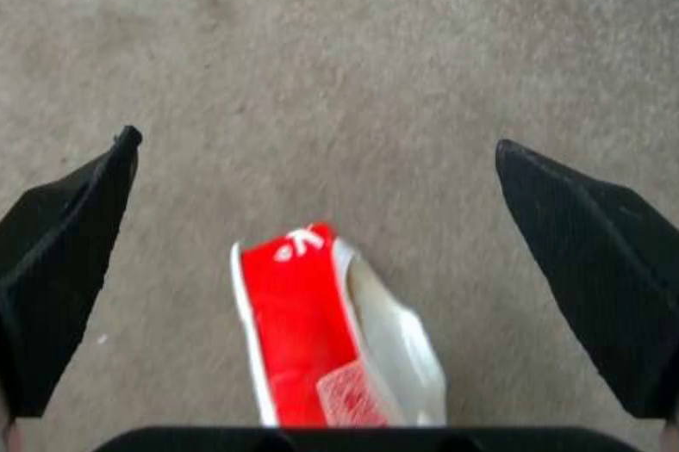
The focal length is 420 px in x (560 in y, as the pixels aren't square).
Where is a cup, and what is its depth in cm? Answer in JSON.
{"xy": [312, 333], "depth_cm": 21.3}
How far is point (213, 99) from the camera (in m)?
0.308
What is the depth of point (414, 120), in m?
0.293
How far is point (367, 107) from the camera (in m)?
0.300
